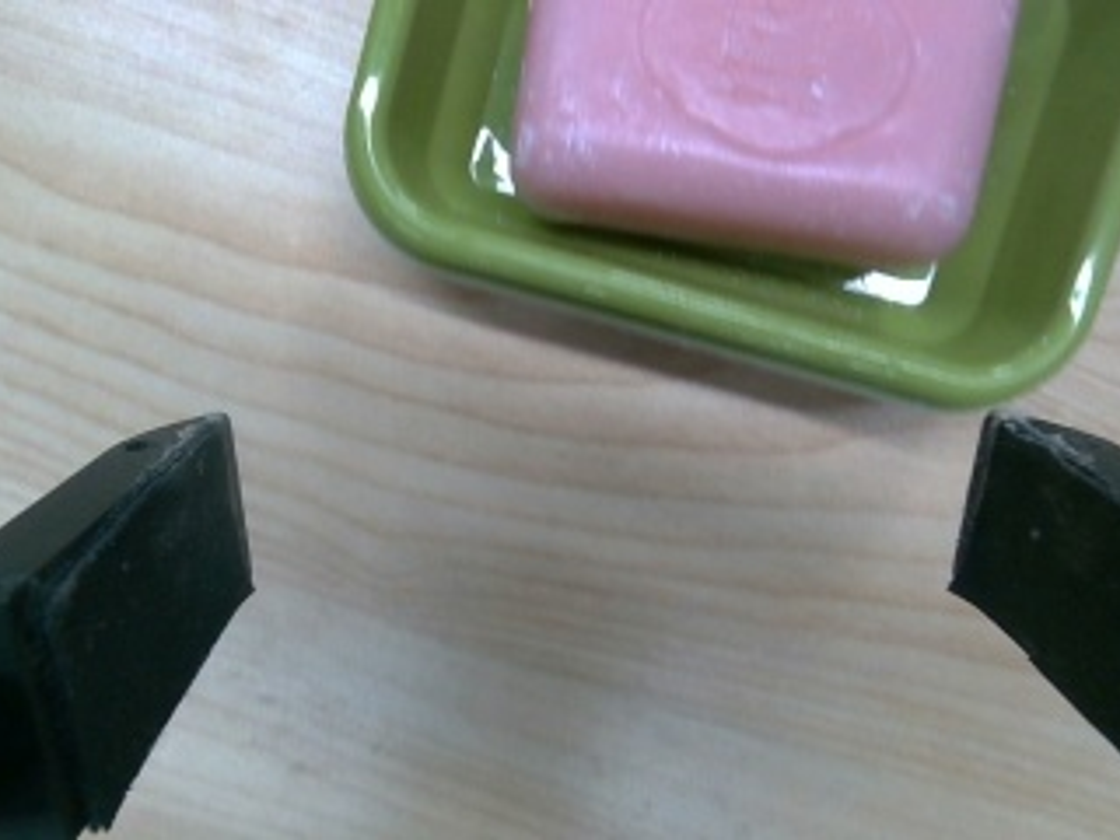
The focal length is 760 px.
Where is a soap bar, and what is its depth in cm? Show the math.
Pixel: (761, 103)
Endpoints: (516, 134), (988, 134)
Size in the image = 988 - 516 = 472 px
True size ≈ 7.3 cm
Distance = focal length · true size / size in the image = 760 · 7.3 / 472 = 11.8 cm
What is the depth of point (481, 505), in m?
0.16
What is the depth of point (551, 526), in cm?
15.9
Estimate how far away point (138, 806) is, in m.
0.17
